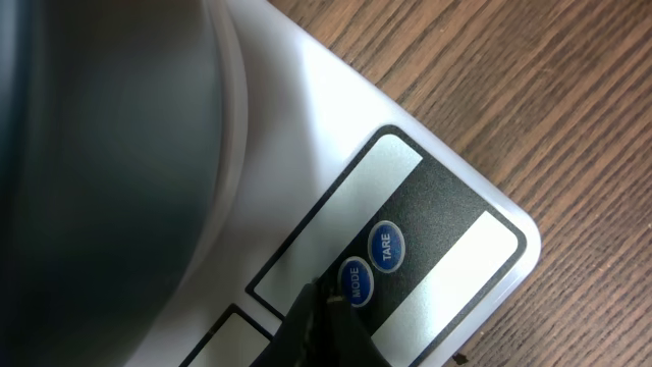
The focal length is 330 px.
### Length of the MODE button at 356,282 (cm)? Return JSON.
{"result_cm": 1.6}

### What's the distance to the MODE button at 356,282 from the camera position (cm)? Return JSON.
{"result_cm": 10.1}

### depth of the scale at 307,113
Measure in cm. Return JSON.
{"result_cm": 10.1}

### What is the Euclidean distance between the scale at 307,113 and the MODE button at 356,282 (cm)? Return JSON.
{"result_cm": 5.4}

